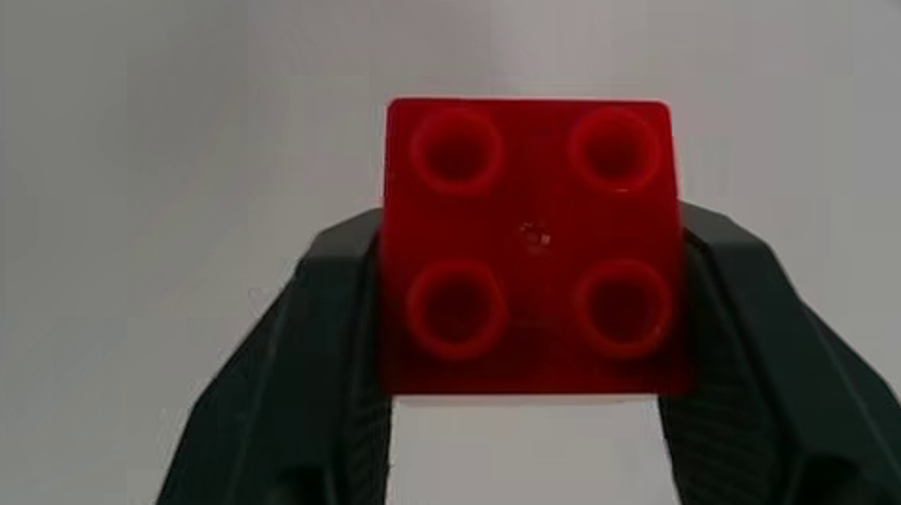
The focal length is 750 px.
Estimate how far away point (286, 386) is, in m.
0.062
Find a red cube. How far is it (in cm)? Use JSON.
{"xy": [530, 250], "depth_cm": 7.7}
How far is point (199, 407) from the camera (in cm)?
6.3
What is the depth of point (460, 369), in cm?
7.5
